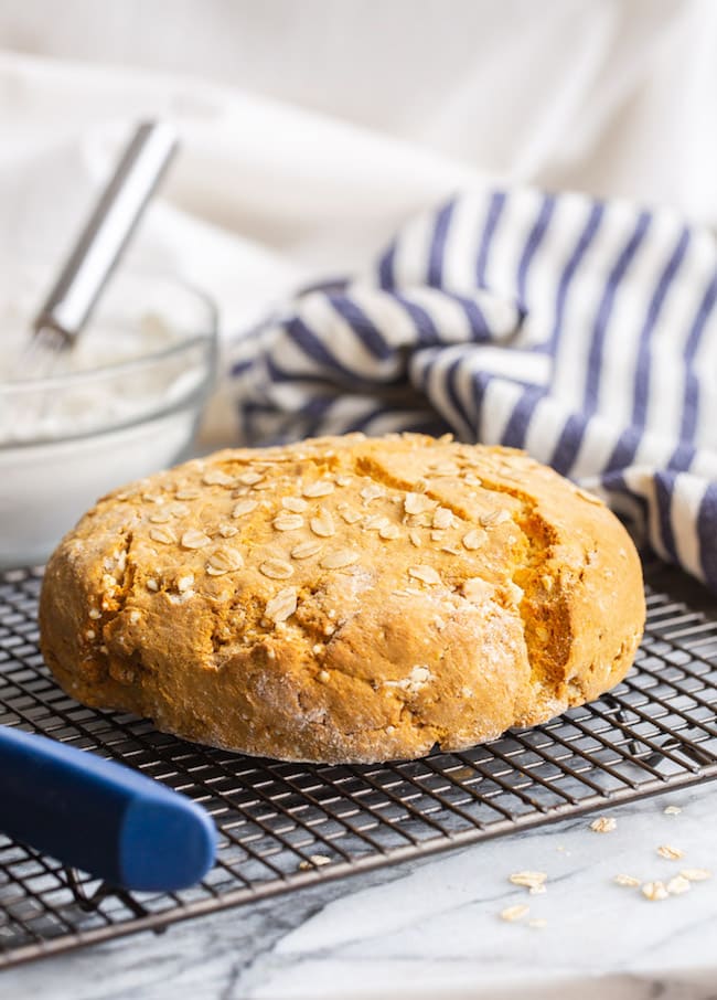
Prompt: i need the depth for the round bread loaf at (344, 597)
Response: 25.7 inches.

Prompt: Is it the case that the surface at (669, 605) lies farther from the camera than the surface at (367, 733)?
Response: Yes.

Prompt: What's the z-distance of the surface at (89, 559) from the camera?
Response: 27.2 inches.

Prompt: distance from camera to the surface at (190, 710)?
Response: 25.6 inches.

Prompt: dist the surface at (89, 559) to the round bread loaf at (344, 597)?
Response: 3.6 inches.

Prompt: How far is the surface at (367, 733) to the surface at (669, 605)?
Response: 7.0 inches.

